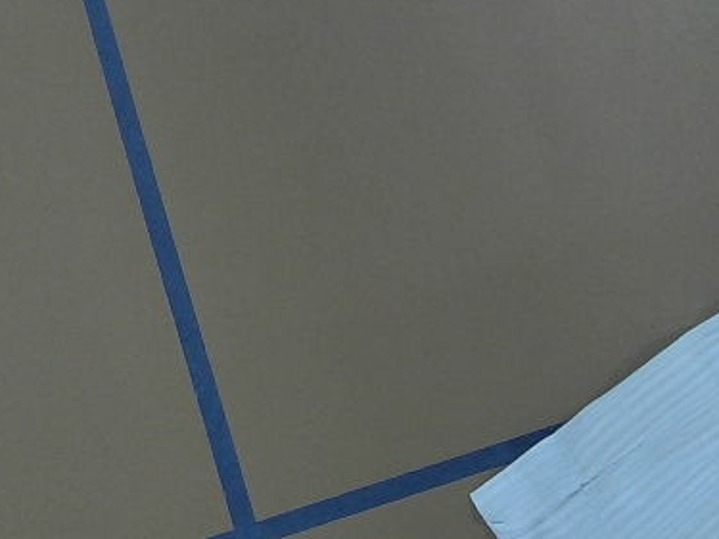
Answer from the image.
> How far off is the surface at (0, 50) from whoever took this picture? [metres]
0.435 metres
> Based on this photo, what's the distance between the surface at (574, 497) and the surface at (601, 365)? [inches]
2.4 inches
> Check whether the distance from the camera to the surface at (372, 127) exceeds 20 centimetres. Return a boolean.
true
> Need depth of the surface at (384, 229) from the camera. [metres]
0.416 metres
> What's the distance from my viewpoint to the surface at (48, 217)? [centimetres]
41.5 centimetres
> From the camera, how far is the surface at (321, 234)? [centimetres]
41.5 centimetres
